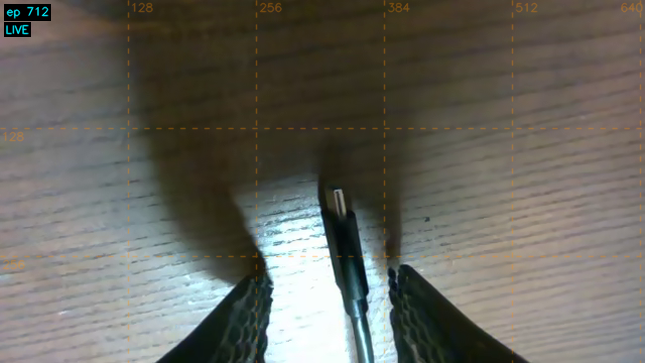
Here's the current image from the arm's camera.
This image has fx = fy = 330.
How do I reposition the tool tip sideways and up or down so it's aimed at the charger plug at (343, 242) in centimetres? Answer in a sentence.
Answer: Correction is 0.7 centimeters right and 2.1 centimeters up.
